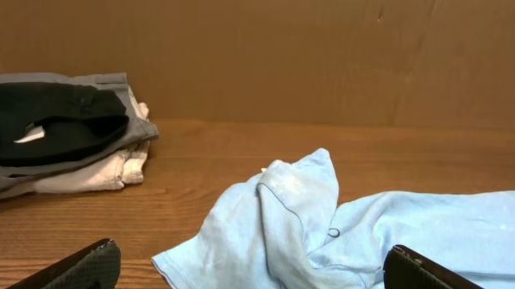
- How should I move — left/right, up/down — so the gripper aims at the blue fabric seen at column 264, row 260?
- right 0 inches, down 6 inches
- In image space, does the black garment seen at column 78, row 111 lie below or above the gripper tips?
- above
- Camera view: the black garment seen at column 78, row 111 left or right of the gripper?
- left
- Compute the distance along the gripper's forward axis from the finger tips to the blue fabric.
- ~5 inches
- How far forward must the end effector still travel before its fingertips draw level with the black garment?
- ~11 inches
